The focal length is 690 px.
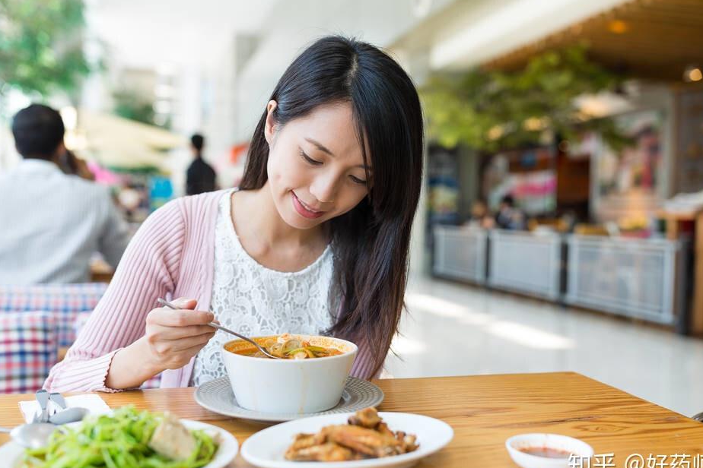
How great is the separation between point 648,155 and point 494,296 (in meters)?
5.43

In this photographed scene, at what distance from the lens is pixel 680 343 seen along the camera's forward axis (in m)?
5.94

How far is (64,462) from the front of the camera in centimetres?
68

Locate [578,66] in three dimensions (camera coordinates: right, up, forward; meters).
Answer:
(3.05, 2.26, 9.29)

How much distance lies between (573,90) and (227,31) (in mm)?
16038

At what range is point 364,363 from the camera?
1482 mm

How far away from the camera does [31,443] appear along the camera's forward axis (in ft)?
2.43

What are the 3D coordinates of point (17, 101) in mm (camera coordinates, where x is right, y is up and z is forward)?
(-3551, 1409, 7283)

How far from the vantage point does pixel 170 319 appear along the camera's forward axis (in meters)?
0.99

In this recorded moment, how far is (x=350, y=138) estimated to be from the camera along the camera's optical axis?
1.25 m

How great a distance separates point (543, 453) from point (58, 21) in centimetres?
759

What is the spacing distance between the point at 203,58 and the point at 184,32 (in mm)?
5598

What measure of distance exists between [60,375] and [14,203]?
1799mm

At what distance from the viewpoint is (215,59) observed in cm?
2812

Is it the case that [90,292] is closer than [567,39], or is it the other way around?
[90,292]

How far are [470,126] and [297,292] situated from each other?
31.1 feet

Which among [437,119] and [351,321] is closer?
[351,321]

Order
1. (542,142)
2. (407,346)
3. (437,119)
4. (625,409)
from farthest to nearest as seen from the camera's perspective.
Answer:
(542,142)
(437,119)
(407,346)
(625,409)

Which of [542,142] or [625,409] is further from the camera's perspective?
[542,142]

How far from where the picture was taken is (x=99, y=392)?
45.9 inches

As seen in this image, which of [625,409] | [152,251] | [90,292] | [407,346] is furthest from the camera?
[407,346]

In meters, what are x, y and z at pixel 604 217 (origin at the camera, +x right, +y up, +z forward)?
(4.99, 0.32, 13.61)

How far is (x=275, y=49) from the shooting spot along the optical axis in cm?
1783
